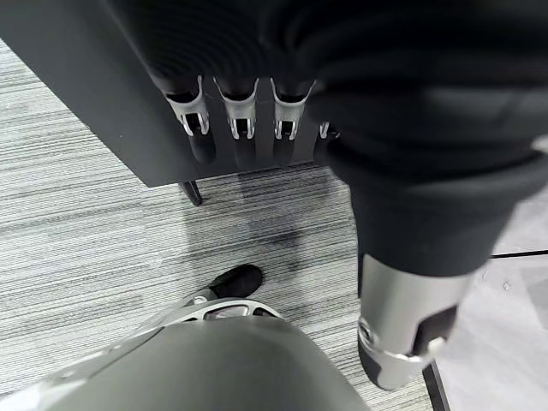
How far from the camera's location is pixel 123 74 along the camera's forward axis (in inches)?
7.67

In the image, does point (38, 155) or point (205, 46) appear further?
point (38, 155)

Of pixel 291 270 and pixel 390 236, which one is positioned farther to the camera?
pixel 291 270

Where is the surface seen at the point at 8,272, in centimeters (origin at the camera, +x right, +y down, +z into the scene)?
(-59.9, 11.5, 58.8)

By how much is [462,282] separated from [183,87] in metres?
0.119

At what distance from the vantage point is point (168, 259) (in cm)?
62.4

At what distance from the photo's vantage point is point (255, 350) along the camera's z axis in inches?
3.37

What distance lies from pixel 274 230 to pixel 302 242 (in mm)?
76

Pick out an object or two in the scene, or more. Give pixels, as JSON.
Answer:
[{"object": "dark panel", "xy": [94, 78]}]

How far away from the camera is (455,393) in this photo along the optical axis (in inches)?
23.04

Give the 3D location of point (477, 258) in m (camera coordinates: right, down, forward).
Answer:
(0.047, 0.009, 0.063)

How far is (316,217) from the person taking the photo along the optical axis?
26.53 inches

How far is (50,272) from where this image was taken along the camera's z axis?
1.959ft

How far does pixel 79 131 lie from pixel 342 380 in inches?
32.34

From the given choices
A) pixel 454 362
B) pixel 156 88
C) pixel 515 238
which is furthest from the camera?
pixel 454 362

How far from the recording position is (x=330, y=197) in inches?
27.07

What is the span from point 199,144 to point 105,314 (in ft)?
1.956

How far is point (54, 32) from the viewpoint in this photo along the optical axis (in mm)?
154
